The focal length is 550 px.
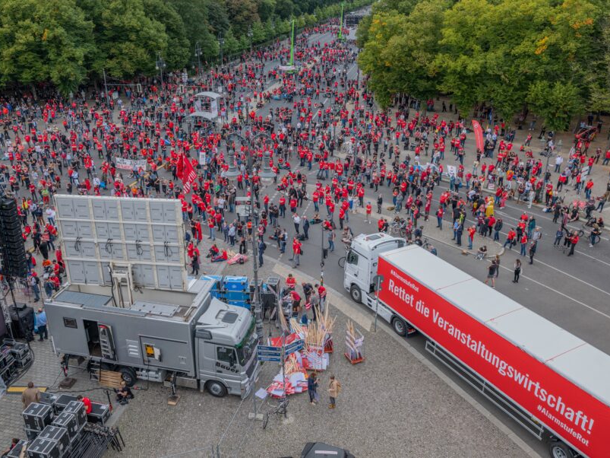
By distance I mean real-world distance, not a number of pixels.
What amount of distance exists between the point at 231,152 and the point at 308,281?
784 inches

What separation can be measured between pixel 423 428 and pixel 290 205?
733 inches

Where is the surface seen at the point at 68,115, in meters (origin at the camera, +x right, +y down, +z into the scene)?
(-23.02, -11.07, 52.48)

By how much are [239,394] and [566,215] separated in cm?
2116

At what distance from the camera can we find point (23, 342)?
20096 millimetres

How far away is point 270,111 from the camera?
5966cm

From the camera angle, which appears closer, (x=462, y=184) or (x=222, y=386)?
(x=222, y=386)

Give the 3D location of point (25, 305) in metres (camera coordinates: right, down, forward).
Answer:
(-10.80, 2.95, 20.76)

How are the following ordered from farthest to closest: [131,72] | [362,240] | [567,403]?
[131,72]
[362,240]
[567,403]

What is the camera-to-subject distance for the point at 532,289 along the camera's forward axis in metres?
25.5

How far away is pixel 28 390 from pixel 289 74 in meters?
67.2

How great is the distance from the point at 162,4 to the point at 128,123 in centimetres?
2693

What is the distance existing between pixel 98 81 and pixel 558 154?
5338 centimetres

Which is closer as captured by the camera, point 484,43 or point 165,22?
point 484,43

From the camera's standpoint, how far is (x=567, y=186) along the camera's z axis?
38.3m

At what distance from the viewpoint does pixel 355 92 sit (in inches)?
2594

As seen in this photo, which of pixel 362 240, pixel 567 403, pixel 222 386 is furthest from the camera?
pixel 362 240

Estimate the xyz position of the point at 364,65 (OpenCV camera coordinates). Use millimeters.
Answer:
(6574, -18137, 60901)

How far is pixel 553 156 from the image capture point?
44754 millimetres

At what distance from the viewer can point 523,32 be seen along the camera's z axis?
153ft

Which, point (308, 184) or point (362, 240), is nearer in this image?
point (362, 240)

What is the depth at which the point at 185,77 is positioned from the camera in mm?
66542

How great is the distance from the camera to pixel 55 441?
13813 mm
